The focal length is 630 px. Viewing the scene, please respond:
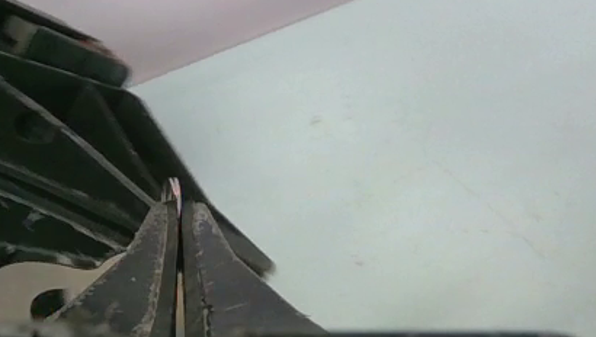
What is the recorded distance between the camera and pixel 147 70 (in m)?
0.781

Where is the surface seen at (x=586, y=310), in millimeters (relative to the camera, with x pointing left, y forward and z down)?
(-186, 456, 93)

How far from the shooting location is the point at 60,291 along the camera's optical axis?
1.601 ft

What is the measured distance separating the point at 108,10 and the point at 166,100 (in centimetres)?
13.9

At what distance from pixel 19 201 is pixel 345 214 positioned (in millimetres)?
402

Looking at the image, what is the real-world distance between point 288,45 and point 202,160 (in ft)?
0.633

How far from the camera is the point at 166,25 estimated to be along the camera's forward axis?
0.751 m

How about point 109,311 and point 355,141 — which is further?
point 355,141

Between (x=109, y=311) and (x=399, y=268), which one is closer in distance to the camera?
(x=109, y=311)

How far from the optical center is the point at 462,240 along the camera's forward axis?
50.6cm

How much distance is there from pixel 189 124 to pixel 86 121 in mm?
464

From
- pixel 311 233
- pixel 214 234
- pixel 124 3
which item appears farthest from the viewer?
pixel 124 3

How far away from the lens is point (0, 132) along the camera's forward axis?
14.1 cm

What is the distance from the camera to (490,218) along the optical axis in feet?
1.694

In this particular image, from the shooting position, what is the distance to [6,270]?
447mm

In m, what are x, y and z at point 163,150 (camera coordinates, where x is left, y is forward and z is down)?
(0.045, 0.202, -0.006)

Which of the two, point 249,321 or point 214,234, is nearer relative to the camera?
point 249,321

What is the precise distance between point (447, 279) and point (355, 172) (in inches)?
5.05

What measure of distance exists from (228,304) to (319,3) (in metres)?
0.779

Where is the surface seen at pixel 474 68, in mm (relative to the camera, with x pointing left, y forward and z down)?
(-167, 646, -98)

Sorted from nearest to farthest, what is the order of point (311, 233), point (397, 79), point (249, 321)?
point (249, 321)
point (311, 233)
point (397, 79)

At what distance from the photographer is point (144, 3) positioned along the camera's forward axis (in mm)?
720

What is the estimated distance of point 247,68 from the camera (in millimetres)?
697
